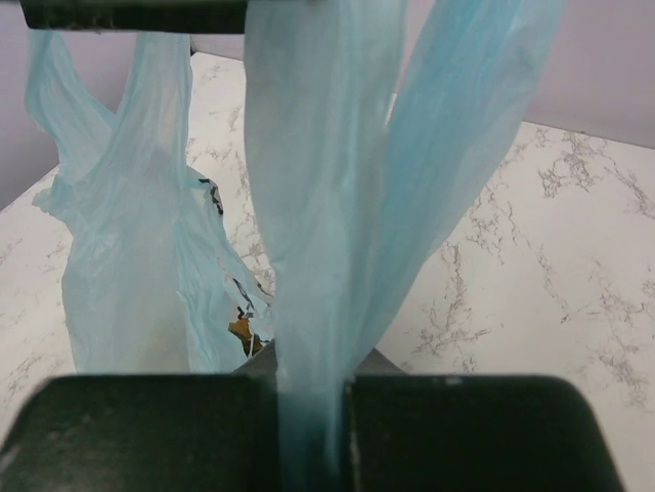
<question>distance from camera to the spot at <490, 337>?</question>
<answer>16.2 inches.</answer>
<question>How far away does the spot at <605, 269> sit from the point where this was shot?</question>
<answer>17.2 inches.</answer>
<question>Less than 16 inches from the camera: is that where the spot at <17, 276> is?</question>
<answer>No.</answer>
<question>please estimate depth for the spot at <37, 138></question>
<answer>27.5 inches.</answer>
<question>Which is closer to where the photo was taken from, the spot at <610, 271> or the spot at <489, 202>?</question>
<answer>The spot at <610, 271>.</answer>
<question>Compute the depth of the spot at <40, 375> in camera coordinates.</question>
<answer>17.9 inches.</answer>
